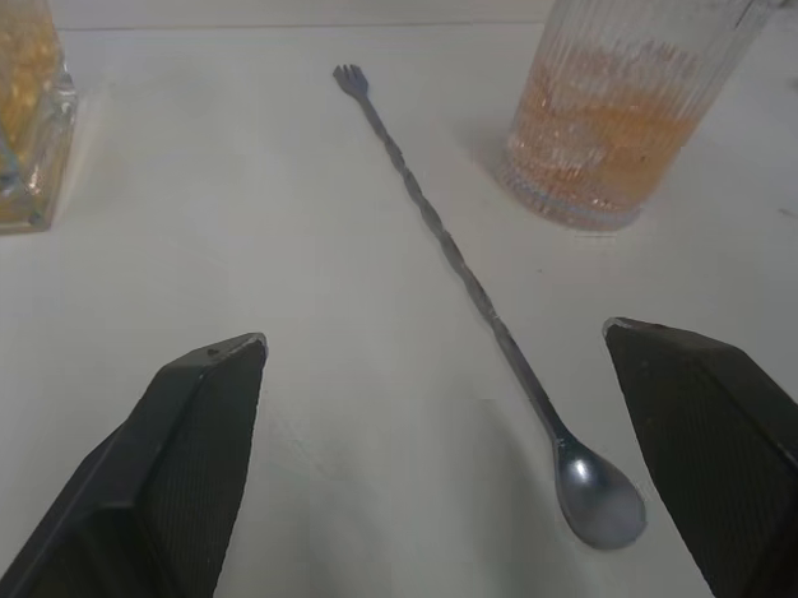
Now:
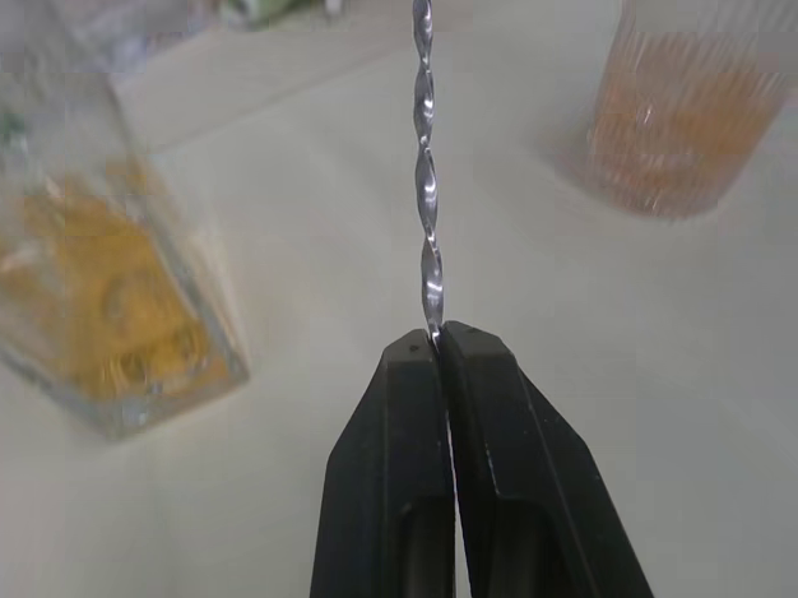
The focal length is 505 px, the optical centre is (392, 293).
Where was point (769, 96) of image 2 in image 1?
[680, 109]
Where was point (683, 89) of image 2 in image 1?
[598, 77]
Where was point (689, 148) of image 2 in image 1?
[597, 149]
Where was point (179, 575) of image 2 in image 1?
out of view
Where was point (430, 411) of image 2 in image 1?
on the gripper
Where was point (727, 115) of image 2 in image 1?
[637, 119]
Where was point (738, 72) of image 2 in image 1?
[652, 69]
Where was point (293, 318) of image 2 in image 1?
[135, 191]
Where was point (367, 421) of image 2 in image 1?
on the gripper
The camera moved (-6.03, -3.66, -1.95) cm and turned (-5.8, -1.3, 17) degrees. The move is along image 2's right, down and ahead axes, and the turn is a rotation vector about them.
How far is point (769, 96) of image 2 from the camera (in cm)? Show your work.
Same point in image 1: (680, 109)
Lens distortion: small
Without the rotation = (680, 109) rotated by (5.8, 1.3, -17) degrees = (632, -38)
Disparity in x = 632 − 769 = -137 px
Pixels from centre = 632 − 392 = 240 px
Depth = (focal length × move right − pixels from centre × move ahead) / disparity = (505 × (-6.03) − 240 × (-1.95)) / (-137) = (-3045.15 − (-468)) / (-137) = -2577.15 / (-137) = 18.8 cm
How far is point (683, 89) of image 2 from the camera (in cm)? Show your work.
Same point in image 1: (598, 77)
Lens distortion: small
Without the rotation = (598, 77) rotated by (5.8, 1.3, -17) degrees = (538, -45)
Disparity in x = 538 − 683 = -145 px
Pixels from centre = 538 − 392 = 146 px
Depth = (focal length × move right − pixels from centre × move ahead) / disparity = (505 × (-6.03) − 146 × (-1.95)) / (-145) = (-3045.15 − (-284.7)) / (-145) = -2760.45 / (-145) = 19.0 cm
